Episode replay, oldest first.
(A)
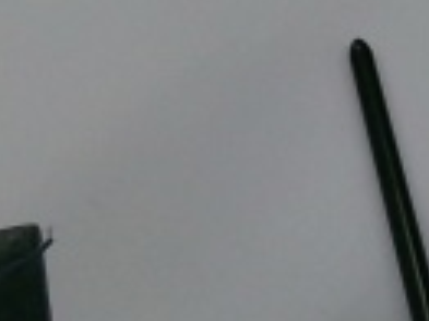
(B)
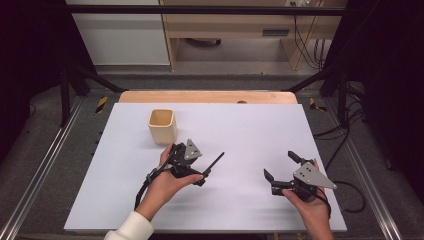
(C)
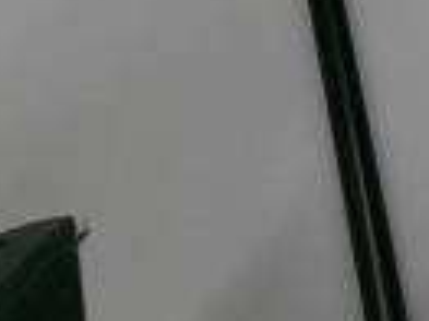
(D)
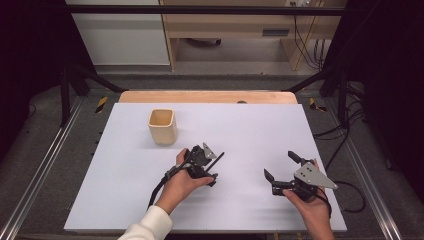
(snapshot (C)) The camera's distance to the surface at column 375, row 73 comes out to 14 cm.
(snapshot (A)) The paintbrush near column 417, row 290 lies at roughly 17 cm from the camera.
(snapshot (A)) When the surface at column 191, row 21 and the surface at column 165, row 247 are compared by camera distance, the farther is the surface at column 191, row 21.
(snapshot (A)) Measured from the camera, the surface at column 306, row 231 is 19 cm away.
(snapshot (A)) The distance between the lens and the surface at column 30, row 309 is 8 cm.
